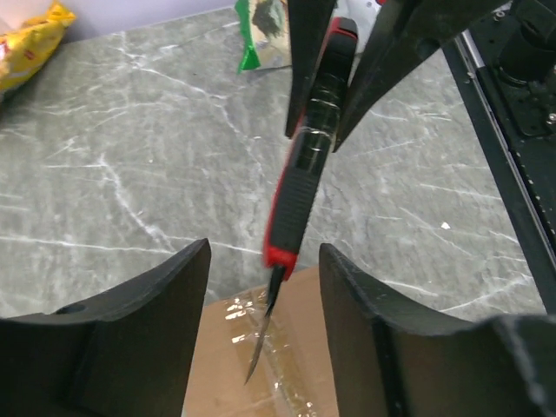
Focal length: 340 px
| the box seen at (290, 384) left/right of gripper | right |
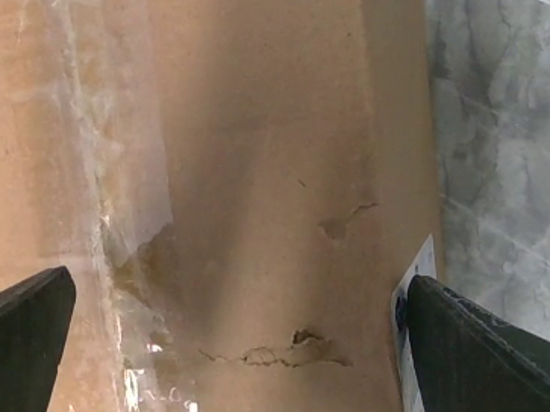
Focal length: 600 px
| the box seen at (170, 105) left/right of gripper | left |
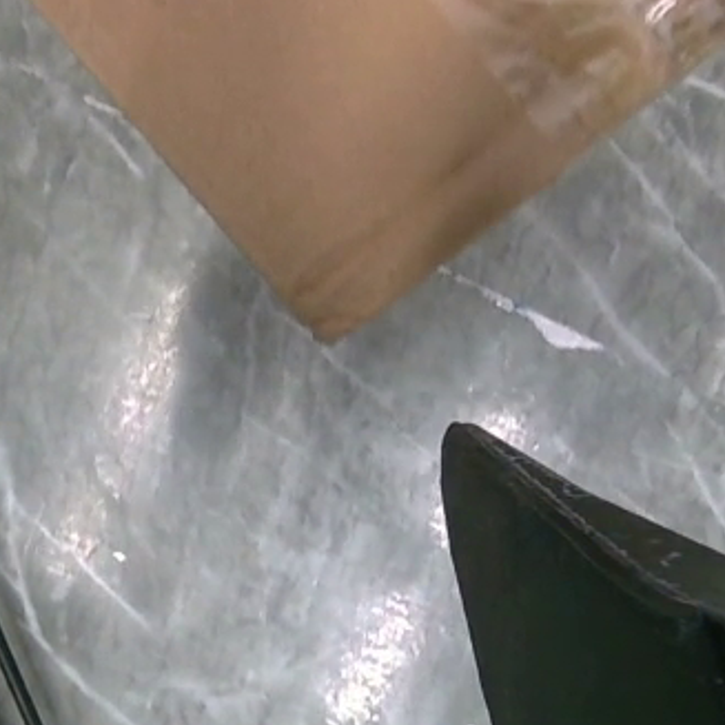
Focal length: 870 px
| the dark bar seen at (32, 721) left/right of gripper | left |
